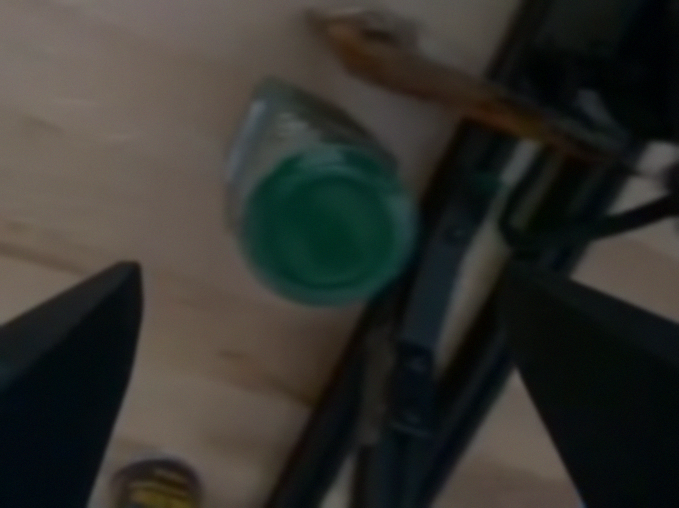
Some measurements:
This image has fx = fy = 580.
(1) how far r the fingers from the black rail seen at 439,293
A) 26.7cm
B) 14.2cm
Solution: B
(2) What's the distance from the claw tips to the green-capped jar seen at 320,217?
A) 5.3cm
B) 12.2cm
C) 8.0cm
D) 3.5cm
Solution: D
